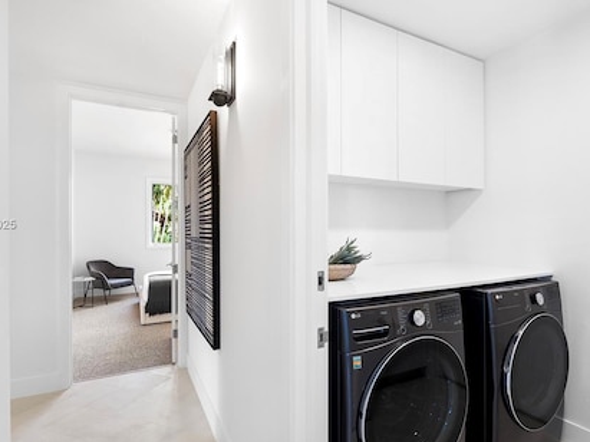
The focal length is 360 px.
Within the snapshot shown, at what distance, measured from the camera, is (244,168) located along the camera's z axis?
1539 mm

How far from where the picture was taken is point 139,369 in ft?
9.82

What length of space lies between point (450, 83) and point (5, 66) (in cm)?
231

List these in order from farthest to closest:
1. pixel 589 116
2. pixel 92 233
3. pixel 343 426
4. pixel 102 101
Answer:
pixel 92 233 > pixel 102 101 > pixel 589 116 > pixel 343 426

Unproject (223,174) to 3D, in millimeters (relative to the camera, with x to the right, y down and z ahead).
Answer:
(-379, -244, 1889)

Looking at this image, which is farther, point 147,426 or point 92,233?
point 92,233

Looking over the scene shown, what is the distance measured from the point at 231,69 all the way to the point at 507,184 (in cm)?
174

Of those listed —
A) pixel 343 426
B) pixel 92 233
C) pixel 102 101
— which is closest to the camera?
pixel 343 426

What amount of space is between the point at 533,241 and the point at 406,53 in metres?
1.28

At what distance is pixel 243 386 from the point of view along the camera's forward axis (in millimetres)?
1553

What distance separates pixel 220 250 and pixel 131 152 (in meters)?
5.08

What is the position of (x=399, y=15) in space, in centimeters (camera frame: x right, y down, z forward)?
(54, -107, 189)

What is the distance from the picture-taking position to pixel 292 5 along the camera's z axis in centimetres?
110

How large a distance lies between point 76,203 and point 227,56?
18.4 feet

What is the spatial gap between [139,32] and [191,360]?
232cm

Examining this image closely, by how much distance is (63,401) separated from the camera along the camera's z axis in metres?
2.44

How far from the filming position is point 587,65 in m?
1.87

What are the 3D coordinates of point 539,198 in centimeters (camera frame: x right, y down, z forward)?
(138, -12, 205)

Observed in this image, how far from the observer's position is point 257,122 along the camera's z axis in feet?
4.61

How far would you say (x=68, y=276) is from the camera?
8.83ft

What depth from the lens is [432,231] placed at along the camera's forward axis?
2508 mm

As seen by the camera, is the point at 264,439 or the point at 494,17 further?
the point at 494,17

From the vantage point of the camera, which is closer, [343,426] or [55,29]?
[343,426]
